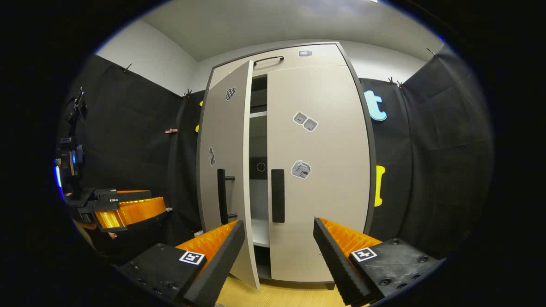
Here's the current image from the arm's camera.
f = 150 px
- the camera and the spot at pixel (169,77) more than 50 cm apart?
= Yes.
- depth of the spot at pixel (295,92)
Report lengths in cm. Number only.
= 33.4
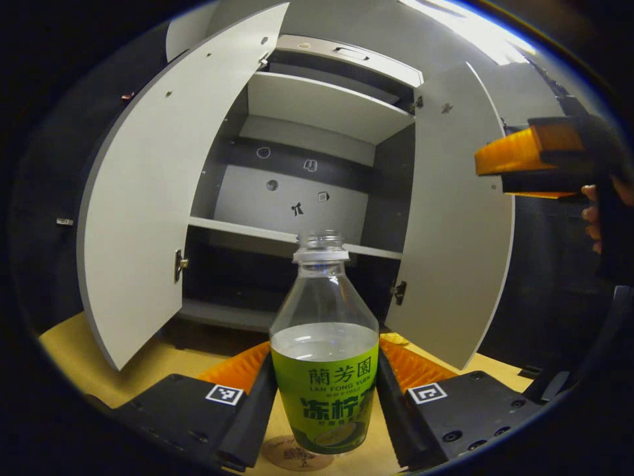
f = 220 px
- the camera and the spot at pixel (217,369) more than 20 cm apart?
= No.
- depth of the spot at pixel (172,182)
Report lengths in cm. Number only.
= 24.7
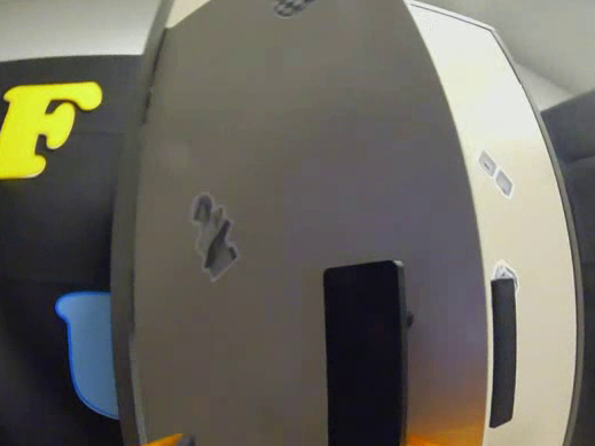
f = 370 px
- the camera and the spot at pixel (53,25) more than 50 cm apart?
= Yes.
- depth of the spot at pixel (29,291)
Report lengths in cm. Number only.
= 64.3
